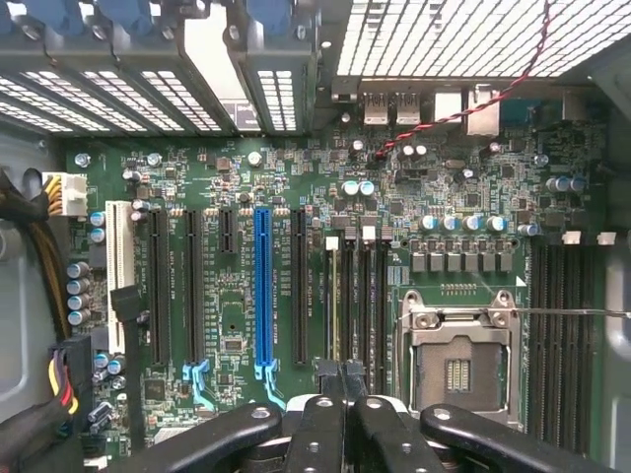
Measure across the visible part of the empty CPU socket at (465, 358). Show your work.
Actual span: about 6.9 cm
Opposite edges: (408, 358), (519, 358)
Apparent span = 519 - 408 = 111 px
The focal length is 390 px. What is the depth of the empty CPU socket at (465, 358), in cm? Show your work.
Depth = focal length * actual span / apparent span = 390 * 6.9 / 111 = 24.2 cm
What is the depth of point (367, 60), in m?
0.173
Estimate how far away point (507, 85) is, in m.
0.197
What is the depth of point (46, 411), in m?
0.174
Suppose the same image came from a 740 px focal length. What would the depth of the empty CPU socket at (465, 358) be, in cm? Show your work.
Depth = focal length * actual span / apparent span = 740 * 6.9 / 111 = 46.0 cm
